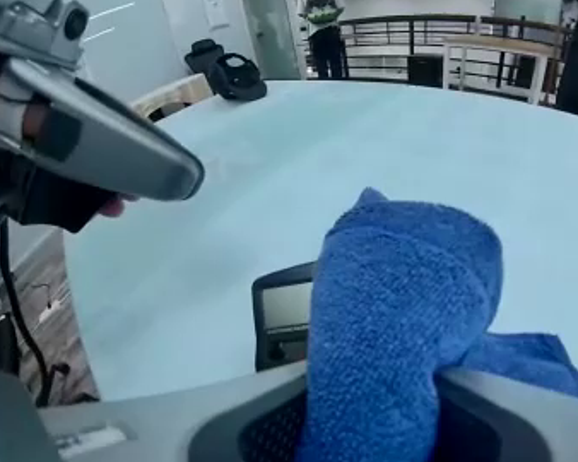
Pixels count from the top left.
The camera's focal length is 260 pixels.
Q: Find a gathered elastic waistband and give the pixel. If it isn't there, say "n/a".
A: n/a
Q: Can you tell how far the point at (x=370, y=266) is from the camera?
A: Roughly 7.3 cm
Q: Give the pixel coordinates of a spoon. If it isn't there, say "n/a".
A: n/a
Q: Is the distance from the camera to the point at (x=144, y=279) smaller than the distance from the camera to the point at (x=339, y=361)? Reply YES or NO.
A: NO
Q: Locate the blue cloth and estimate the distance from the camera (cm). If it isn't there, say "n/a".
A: (x=389, y=302), 6.8 cm
